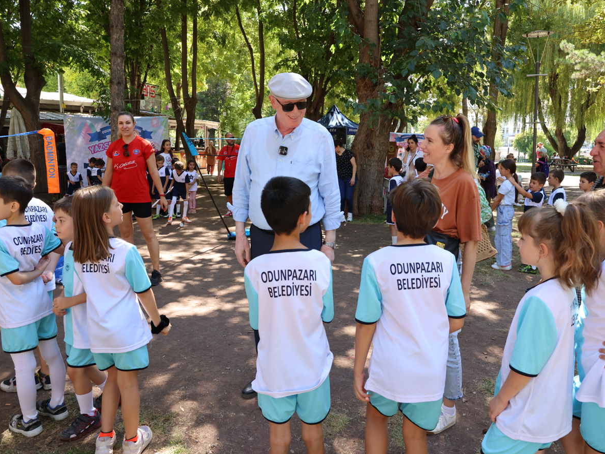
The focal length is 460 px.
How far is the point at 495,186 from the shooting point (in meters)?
10.6

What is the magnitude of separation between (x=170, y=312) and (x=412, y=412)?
3685mm

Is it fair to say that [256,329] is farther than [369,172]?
No

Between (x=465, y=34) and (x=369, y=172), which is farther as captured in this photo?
(x=369, y=172)

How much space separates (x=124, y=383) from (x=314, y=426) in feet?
3.71

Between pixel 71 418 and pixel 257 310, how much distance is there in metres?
1.84

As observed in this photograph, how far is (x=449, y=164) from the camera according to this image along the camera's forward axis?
111 inches

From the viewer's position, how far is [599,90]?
24414mm

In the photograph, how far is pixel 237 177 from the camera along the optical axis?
3299 mm

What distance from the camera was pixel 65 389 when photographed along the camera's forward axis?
3615mm

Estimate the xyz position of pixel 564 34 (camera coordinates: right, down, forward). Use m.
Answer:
(12.44, -9.14, 21.50)

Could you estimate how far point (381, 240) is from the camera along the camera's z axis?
8.94 meters

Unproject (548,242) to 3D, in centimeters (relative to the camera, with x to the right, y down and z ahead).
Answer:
(103, 6, 189)

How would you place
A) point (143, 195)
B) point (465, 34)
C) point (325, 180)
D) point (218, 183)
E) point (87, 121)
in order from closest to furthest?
point (325, 180) → point (143, 195) → point (465, 34) → point (87, 121) → point (218, 183)

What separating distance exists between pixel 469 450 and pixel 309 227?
5.62 feet

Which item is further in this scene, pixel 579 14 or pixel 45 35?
pixel 579 14

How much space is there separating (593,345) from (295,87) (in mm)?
2104

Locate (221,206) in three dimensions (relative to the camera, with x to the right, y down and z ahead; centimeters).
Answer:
(-241, -60, 1403)

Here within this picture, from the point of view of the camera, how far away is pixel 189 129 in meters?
18.9

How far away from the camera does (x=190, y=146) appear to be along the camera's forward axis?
9777 millimetres

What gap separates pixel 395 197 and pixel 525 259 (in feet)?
2.11

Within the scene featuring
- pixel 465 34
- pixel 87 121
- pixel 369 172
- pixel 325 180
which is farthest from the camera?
pixel 87 121

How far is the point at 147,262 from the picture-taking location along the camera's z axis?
7.40 meters
